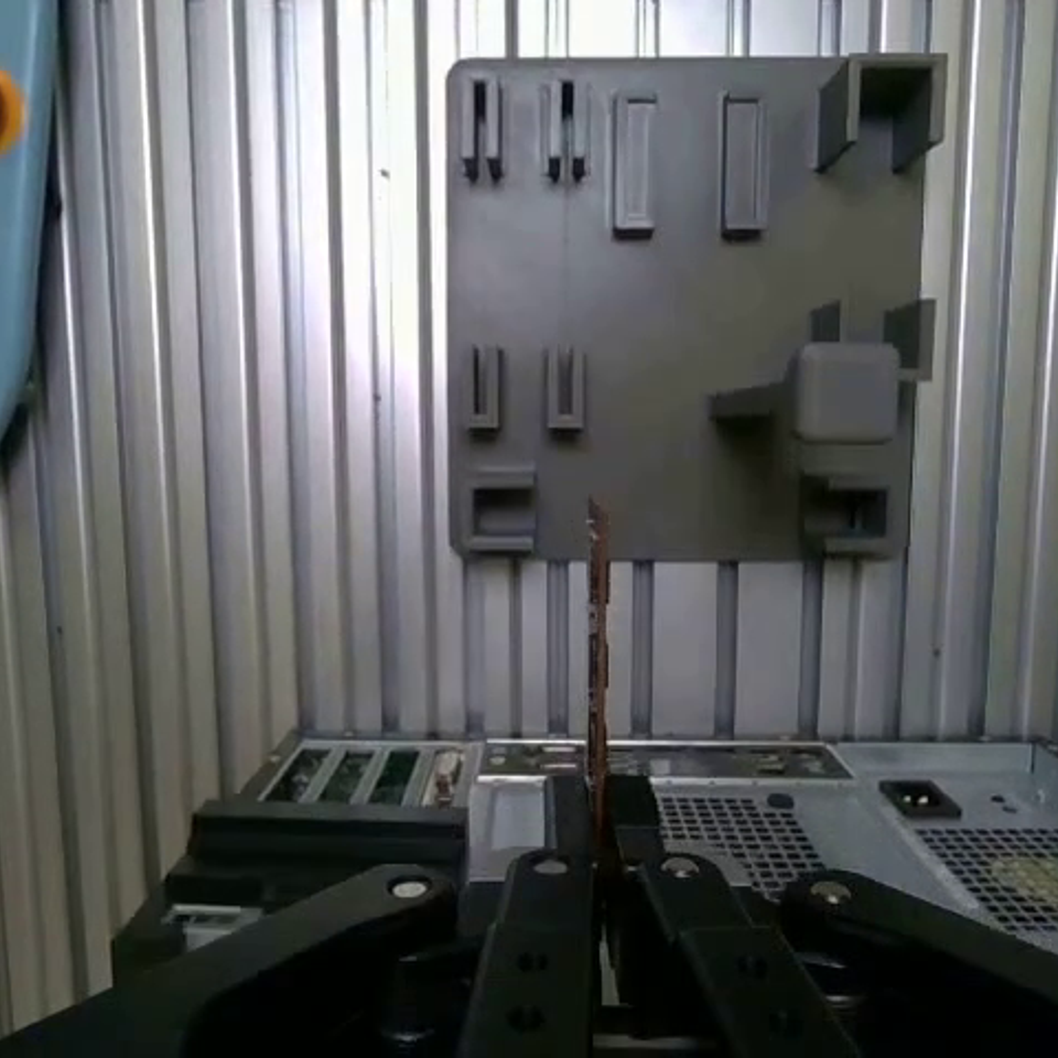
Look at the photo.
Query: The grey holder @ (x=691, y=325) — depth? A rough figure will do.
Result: roughly 380 mm
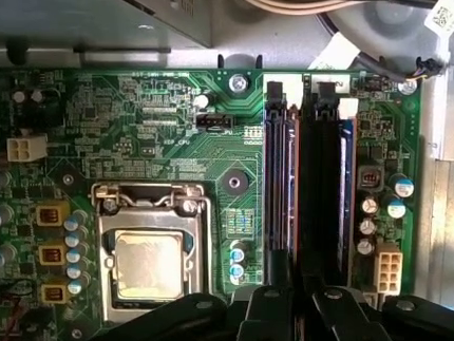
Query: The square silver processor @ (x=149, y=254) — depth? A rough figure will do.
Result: roughly 186 mm
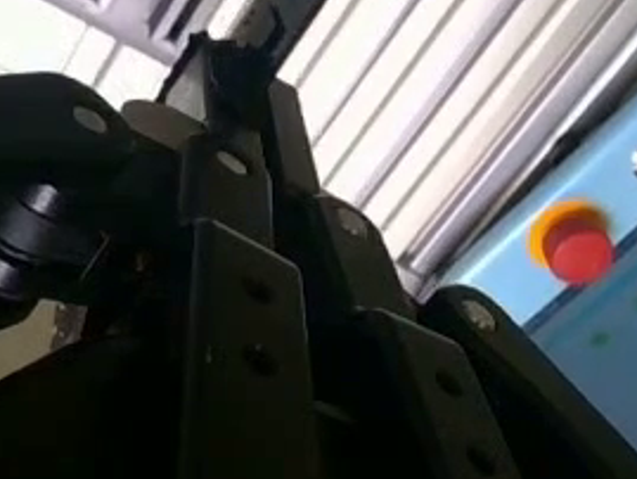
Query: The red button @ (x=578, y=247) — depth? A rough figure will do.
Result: roughly 406 mm
